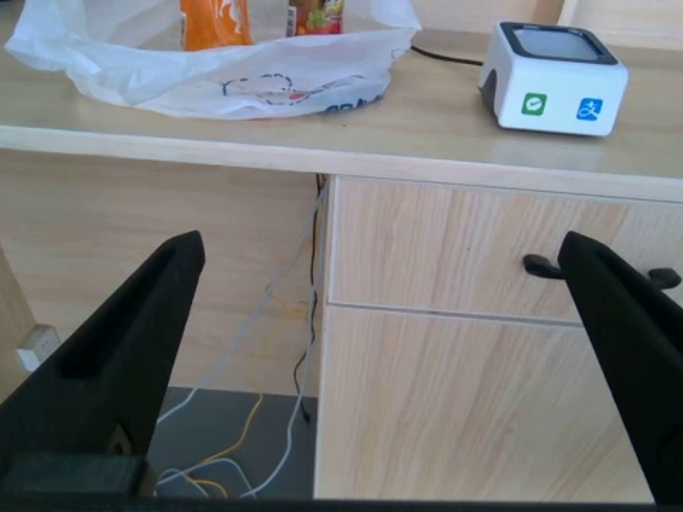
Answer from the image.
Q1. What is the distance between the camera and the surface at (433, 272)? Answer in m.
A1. 0.414 m

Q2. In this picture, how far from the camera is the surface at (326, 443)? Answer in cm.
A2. 58.9 cm

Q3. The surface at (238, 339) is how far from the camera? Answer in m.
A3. 1.151 m

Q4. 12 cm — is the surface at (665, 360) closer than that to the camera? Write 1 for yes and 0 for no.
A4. 1

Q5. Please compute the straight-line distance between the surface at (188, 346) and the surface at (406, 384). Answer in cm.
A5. 80.7 cm

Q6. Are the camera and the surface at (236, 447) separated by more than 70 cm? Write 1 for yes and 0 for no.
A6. 1

